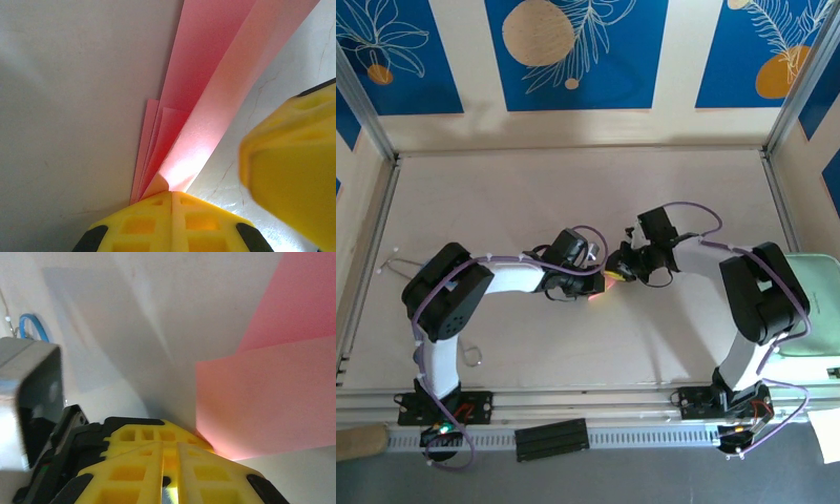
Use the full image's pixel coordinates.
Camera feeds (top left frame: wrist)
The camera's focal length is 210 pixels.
camera to the point at <104, 219> distance pls
About 6.7 cm
The point at <126, 36> and the point at <224, 173>: which one is nearer to the camera?
The point at <126, 36>
Please tell me the depth of the point at <201, 135> as seen from the camera.
About 9.1 cm
distance camera the point at <79, 147>
About 6.8 cm
Estimate the camera's range to the point at <70, 150>.
About 6.6 cm
What distance separates the point at <201, 135> from the point at <104, 219>?
About 5.0 cm
Please estimate how far the point at <79, 147> lies from the point at <126, 36>.
About 4.2 cm
Given 5 cm, is the point at <130, 22> nearer the camera than that?
No
